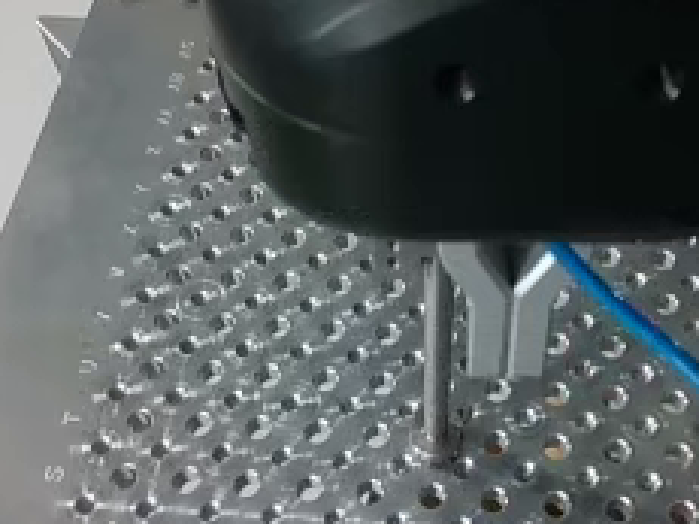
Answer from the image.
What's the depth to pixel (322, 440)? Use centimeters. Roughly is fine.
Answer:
31 cm.
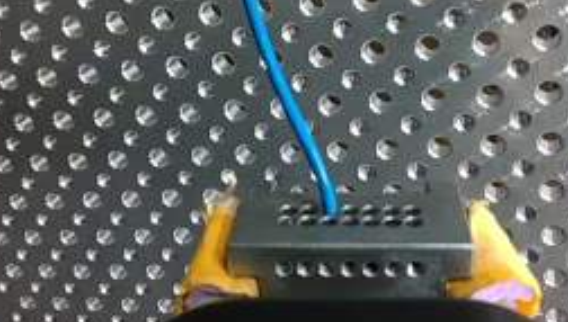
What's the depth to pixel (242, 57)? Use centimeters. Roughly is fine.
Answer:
26 cm.
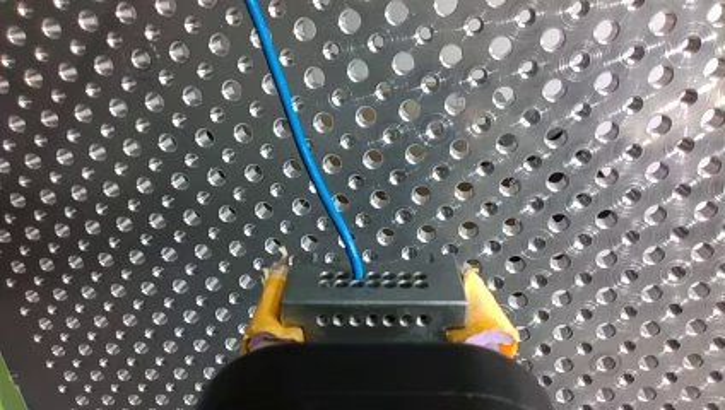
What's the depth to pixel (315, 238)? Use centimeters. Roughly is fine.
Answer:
26 cm.
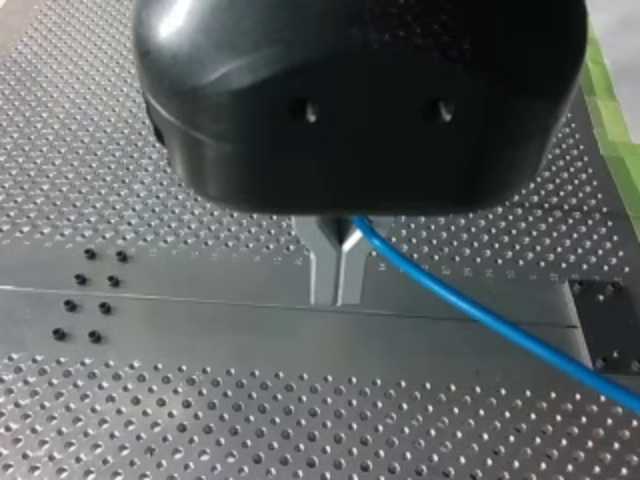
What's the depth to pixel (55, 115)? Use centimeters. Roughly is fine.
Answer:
71 cm.
